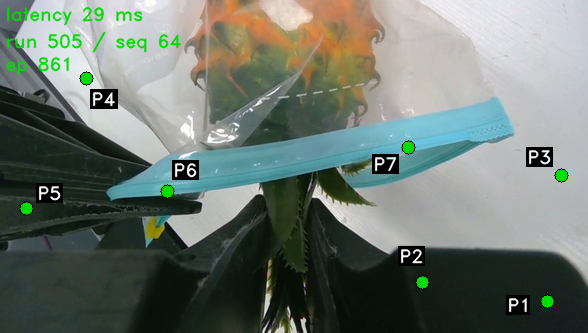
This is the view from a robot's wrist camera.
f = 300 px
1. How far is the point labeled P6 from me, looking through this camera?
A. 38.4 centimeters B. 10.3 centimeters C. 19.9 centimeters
B
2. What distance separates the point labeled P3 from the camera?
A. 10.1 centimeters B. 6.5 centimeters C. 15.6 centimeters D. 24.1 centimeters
D
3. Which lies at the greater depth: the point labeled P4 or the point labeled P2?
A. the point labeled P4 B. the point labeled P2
A
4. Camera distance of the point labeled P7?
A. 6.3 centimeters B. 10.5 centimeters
B
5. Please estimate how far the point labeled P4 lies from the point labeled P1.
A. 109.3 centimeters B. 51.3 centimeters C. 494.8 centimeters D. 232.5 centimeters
B
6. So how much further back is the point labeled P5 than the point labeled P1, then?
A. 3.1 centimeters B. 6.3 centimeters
B
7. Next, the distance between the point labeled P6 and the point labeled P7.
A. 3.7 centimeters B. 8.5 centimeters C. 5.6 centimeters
B
